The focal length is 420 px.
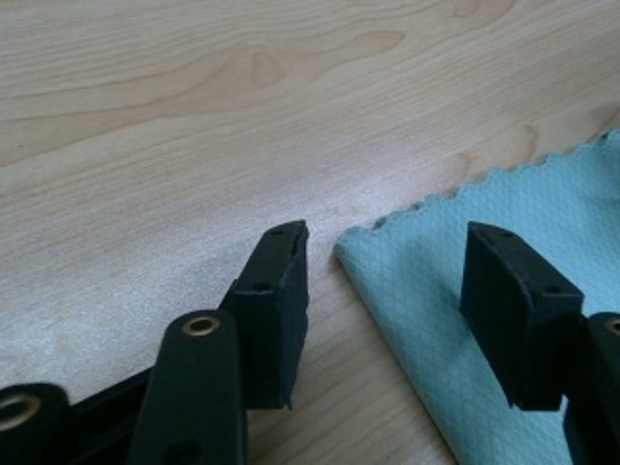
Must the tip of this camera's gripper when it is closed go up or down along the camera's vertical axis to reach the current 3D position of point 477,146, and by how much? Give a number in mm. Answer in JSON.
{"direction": "up", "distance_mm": 38}

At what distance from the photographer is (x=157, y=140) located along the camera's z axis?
12.6cm

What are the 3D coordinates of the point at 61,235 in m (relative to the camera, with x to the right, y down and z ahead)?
(-0.062, 0.001, 0.110)

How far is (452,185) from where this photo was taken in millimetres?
133

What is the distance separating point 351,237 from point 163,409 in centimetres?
6.4

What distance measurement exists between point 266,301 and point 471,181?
9.2cm

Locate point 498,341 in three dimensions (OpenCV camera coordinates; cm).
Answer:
(3.6, 2.1, 7.6)

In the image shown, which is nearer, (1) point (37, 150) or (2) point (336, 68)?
(1) point (37, 150)

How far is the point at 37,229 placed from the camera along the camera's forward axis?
0.361 ft

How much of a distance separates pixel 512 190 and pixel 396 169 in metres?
0.036

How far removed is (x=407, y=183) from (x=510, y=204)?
0.031 metres

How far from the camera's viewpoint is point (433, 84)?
0.152 metres

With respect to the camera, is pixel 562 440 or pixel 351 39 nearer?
pixel 562 440

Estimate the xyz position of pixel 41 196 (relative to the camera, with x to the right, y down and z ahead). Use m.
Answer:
(-0.069, -0.009, 0.114)

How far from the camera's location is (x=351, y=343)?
107 mm

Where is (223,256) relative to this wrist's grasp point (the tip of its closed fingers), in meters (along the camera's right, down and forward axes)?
(-0.042, -0.001, 0.001)

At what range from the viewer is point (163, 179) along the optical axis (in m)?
0.120

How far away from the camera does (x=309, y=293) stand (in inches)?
4.40

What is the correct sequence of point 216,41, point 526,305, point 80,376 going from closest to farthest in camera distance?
1. point 526,305
2. point 80,376
3. point 216,41

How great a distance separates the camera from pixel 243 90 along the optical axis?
0.138 metres

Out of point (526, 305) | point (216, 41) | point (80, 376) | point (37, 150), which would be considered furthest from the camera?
point (216, 41)

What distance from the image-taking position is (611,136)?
143 mm

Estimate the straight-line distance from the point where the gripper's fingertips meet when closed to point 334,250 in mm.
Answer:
13

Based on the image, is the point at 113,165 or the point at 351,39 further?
the point at 351,39

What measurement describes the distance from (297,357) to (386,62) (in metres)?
0.115

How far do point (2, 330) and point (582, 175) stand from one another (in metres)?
0.172

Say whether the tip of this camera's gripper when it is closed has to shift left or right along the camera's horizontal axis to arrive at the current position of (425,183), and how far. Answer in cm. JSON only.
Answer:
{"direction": "right", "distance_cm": 1.8}
